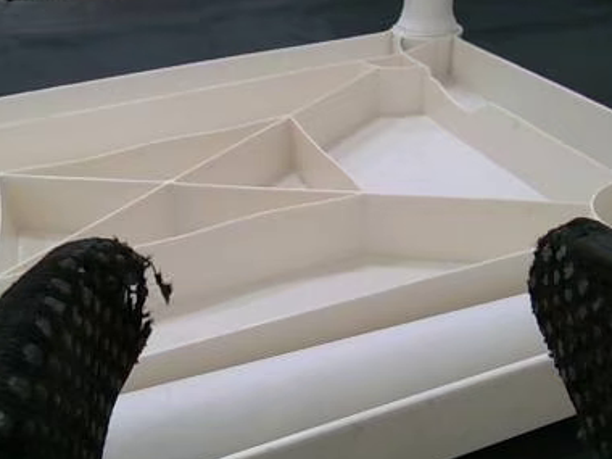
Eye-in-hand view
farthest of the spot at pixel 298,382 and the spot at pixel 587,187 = spot at pixel 587,187
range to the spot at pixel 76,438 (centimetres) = 7
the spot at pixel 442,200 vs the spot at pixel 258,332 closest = spot at pixel 258,332
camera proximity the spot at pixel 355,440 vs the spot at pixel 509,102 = spot at pixel 355,440
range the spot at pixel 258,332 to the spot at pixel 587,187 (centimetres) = 19
